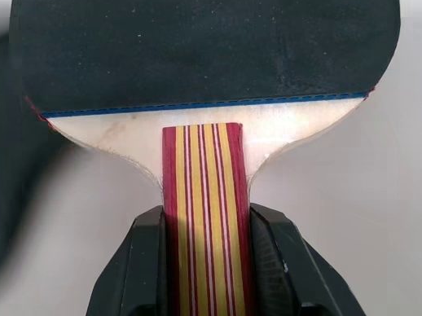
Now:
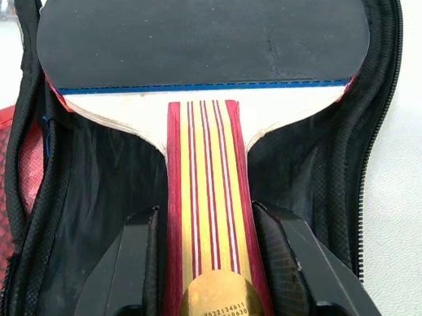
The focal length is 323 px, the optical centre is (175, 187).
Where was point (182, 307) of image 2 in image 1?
moved
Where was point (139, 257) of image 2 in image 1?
on the gripper
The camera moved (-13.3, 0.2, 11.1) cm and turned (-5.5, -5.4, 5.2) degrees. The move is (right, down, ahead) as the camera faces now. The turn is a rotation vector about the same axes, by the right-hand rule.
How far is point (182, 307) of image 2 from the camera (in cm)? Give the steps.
In image 1: it moved, so can't triangulate
Estimated depth: about 7.5 cm
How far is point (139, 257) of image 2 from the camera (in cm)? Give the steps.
In image 1: it moves with the camera, so can't triangulate
Estimated depth: about 6.8 cm
